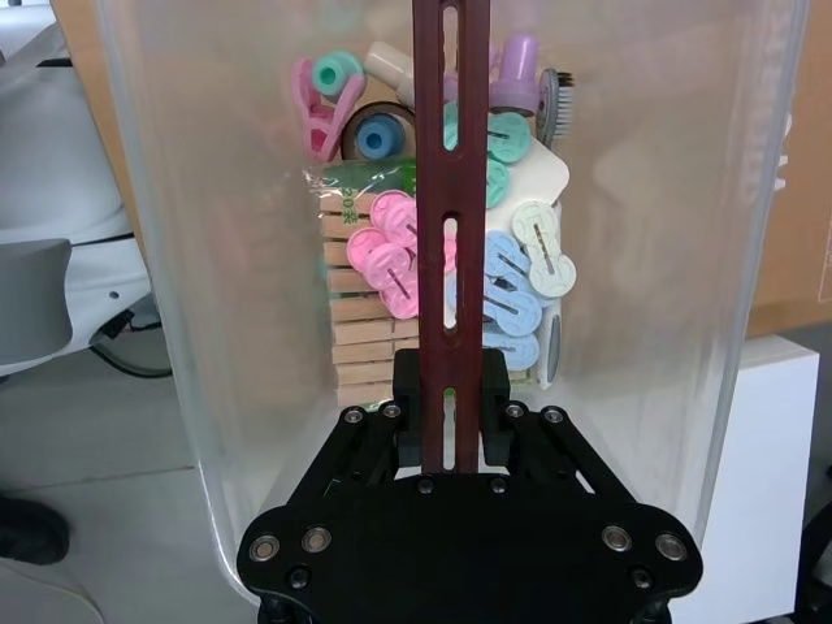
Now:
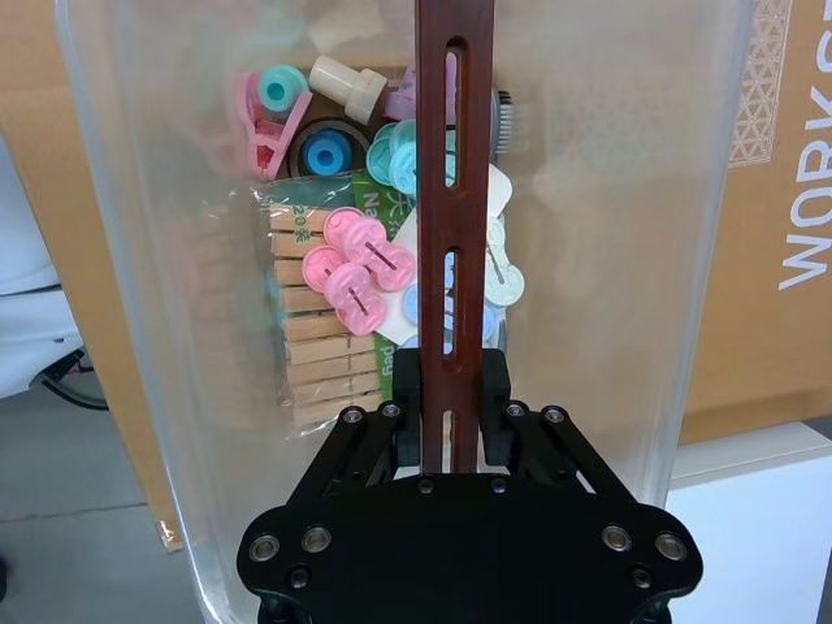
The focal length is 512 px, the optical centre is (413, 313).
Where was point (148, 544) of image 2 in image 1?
[197, 510]
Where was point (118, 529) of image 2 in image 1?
[167, 493]
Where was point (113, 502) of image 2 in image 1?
[162, 467]
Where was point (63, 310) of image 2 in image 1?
[125, 257]
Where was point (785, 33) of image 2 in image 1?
out of view
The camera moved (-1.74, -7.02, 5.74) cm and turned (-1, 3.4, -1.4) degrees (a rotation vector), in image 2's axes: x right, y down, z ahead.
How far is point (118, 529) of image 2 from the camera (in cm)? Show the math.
In image 1: (167, 493)
Lens distortion: small
Without the rotation = (167, 493) rotated by (1, -3.4, 1.4) degrees = (126, 482)
Disparity in y = 482 − 529 = -47 px
Pixels from centre = 482 − 313 = 169 px
Depth = (focal length × move down − pixels from centre × move ahead) ÷ disparity = (512 × (-7.02) − 169 × 5.74) ÷ (-47) = (-3594.24 − 970.06) ÷ (-47) = -4564.3 ÷ (-47) = 97.1 cm
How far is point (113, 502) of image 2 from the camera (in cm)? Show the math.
In image 1: (162, 467)
Lens distortion: small
Without the rotation = (162, 467) rotated by (1, -3.4, 1.4) degrees = (121, 455)
Disparity in y = 455 − 502 = -47 px
Pixels from centre = 455 − 313 = 142 px
Depth = (focal length × move down − pixels from centre × move ahead) ÷ disparity = (512 × (-7.02) − 142 × 5.74) ÷ (-47) = (-3594.24 − 815.08) ÷ (-47) = -4409.32 ÷ (-47) = 93.8 cm
